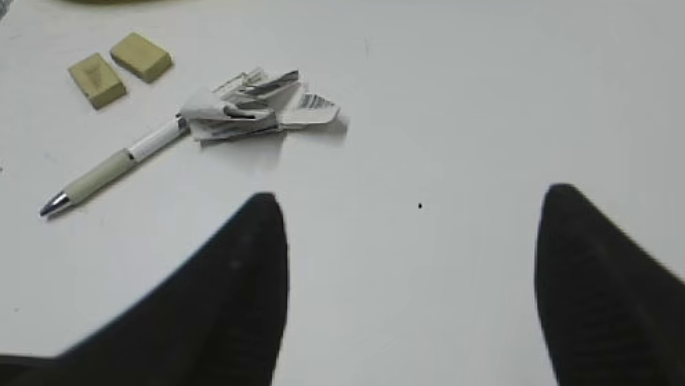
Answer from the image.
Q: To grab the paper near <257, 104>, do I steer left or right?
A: Left
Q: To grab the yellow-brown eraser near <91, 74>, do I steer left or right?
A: Left
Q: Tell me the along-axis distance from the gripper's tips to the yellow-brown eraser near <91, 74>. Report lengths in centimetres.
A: 29.6 cm
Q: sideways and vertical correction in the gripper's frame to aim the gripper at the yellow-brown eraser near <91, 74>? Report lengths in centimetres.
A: Left by 19.4 cm, down by 8.7 cm
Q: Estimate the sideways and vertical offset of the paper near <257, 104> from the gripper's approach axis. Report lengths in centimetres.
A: Left by 9.1 cm, down by 10.0 cm
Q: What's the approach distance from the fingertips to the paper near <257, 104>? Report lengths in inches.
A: 10.9 in
